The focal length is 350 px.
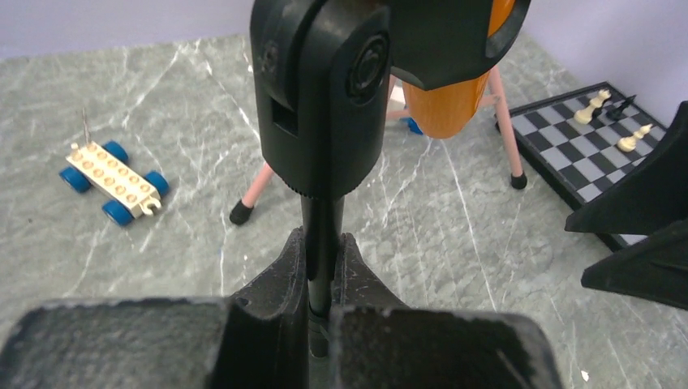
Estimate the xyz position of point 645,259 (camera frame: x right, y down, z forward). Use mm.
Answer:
(170, 35, 195)

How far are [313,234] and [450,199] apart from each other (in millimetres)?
380

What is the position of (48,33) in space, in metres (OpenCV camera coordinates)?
(-0.388, -0.215, 0.456)

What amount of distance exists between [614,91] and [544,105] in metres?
0.193

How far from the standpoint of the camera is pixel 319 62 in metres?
0.064

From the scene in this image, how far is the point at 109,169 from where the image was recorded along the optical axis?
357 mm

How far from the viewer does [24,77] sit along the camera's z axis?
0.442 meters

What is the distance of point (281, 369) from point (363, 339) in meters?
0.032

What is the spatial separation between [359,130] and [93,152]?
393mm

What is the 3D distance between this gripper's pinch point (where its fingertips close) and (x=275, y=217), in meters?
0.255

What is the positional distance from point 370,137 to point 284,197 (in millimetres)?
337

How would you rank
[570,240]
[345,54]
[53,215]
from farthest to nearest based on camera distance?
[570,240], [53,215], [345,54]

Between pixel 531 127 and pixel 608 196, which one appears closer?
pixel 608 196

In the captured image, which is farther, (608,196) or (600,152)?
(600,152)

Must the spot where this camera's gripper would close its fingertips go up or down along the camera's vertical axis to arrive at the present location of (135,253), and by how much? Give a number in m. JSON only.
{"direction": "down", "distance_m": 0.038}

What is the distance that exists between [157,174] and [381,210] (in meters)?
0.253

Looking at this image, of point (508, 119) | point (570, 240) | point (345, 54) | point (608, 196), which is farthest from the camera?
point (570, 240)

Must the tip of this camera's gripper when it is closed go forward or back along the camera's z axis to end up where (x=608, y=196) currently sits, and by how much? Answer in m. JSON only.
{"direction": "forward", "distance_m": 0.121}

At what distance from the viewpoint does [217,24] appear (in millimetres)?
545

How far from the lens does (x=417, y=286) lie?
0.377 m

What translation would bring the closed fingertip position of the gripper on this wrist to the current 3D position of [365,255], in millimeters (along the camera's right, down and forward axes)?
(31, 48, 238)

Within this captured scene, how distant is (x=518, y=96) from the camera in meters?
0.611

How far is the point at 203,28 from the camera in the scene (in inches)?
21.22

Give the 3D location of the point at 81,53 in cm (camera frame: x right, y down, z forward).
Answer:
(-36.6, -20.1, 48.4)

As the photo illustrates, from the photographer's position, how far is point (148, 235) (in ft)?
1.168

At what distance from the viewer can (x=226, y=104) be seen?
0.478 metres

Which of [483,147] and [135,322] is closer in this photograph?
[135,322]
